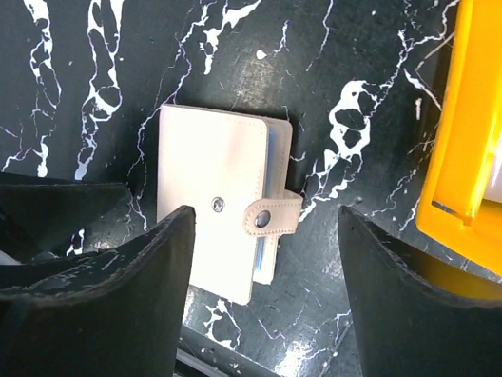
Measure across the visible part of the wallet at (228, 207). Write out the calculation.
True span ≈ 10.7 cm
Opposite edges: (227, 299), (231, 112)
Span in the image = √((231 − 227)² + (299 − 112)²) = 187 px
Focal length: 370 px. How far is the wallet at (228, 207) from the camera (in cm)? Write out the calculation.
Depth = focal length × true span / span in the image = 370 × 10.7 / 187 = 21.2 cm
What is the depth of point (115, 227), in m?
0.266
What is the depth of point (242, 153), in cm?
19.9
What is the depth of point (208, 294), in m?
0.258
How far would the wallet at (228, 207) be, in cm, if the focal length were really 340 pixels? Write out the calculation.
Depth = focal length × true span / span in the image = 340 × 10.7 / 187 = 19.5 cm
